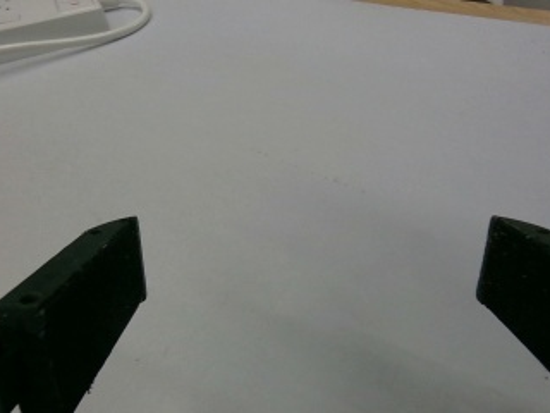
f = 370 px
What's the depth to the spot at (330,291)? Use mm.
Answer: 147
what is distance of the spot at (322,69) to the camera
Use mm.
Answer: 265
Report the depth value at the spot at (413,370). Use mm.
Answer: 125
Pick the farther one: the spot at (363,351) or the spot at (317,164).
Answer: spot at (317,164)
